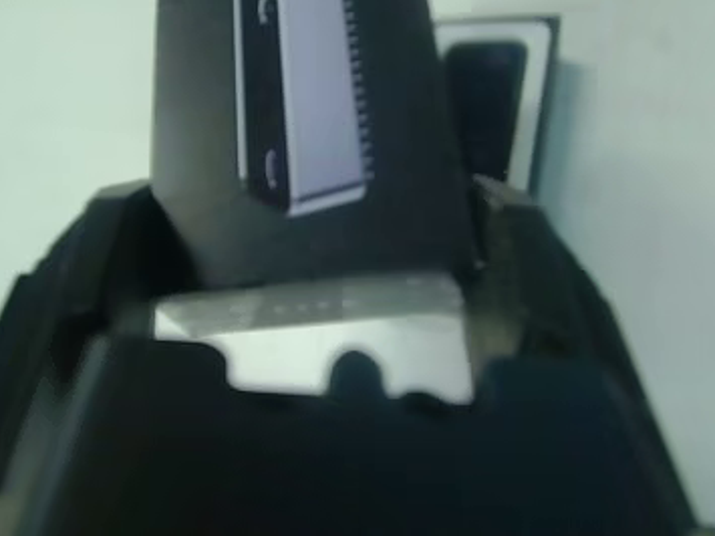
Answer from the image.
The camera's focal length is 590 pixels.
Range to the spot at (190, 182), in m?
0.107 m.
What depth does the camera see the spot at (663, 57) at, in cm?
The camera is 20.4 cm from the spot at (663, 57).
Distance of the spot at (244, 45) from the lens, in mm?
About 116 mm.
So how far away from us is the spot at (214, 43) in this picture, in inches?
It's roughly 4.6 in from the lens.
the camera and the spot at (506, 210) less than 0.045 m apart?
No.
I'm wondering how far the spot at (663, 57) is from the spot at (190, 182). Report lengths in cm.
Just about 17.3 cm.
